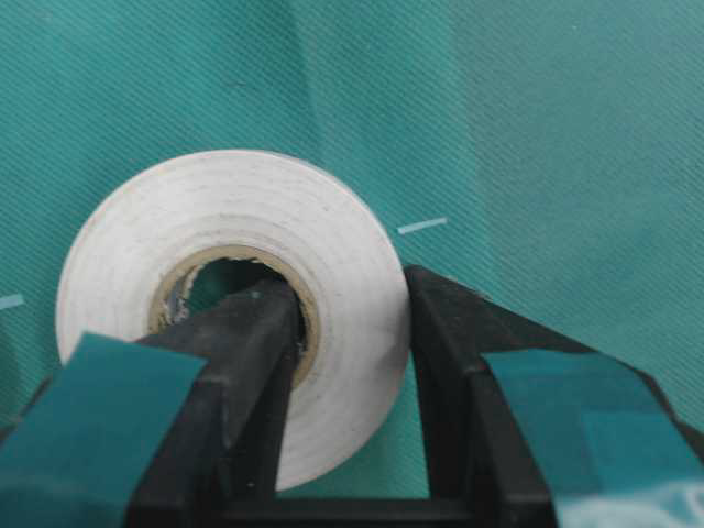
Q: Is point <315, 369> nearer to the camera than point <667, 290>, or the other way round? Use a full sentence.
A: In this photo, of point <667, 290> and point <315, 369>, the one closer to the camera is point <315, 369>.
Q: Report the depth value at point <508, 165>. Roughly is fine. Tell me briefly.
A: Point <508, 165> is at a depth of 17 centimeters.
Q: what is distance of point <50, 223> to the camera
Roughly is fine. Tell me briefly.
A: The camera's distance to point <50, 223> comes out to 16 centimeters.
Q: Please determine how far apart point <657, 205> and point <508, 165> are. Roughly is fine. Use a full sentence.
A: The direct distance between point <657, 205> and point <508, 165> works out to 4 centimeters.
